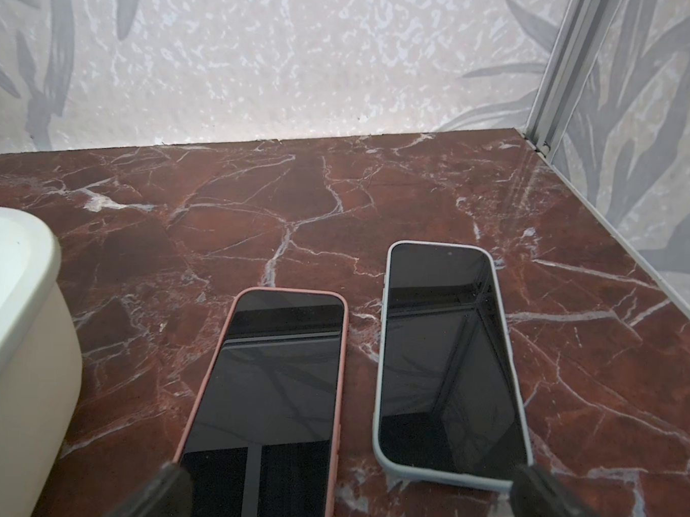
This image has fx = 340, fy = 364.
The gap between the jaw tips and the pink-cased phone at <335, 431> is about 8.1 centimetres.
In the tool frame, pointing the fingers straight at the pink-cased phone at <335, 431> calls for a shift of 0.8 centimetres to the left and 5.3 centimetres down.
